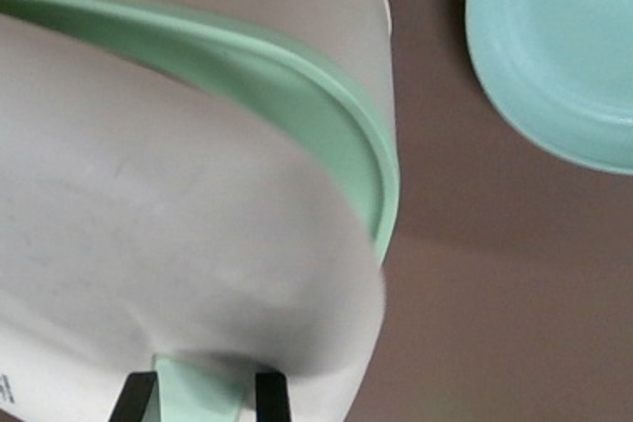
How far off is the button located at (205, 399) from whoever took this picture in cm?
Depth: 16.0 centimeters.
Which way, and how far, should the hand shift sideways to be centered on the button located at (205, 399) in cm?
Close to 0.2 centimeters to the left.
